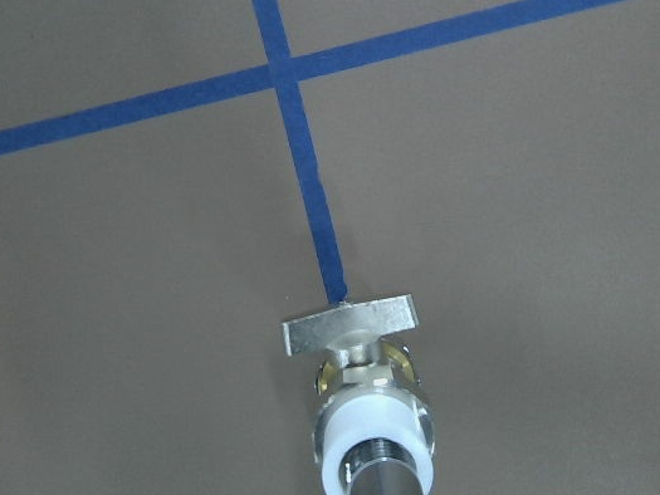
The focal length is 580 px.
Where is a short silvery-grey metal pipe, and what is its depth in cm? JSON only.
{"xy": [385, 491], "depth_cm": 15.7}
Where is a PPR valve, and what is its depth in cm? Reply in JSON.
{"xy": [374, 416], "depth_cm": 18.1}
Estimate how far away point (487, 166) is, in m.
0.251
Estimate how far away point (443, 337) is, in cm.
26.3
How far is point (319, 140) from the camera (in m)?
0.249
